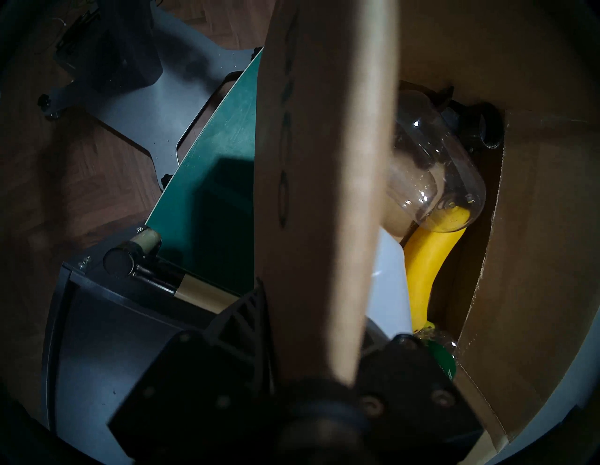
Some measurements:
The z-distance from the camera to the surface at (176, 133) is 34.7 inches.
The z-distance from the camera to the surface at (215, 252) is 14.0 inches.
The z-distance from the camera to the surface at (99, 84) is 27.3 inches.
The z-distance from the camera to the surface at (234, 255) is 14.4 inches.
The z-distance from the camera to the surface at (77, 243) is 34.6 inches.
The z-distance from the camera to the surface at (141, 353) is 11.4 inches.
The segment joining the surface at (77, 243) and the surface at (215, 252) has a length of 39.9 inches.
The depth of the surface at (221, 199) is 13.5 inches.
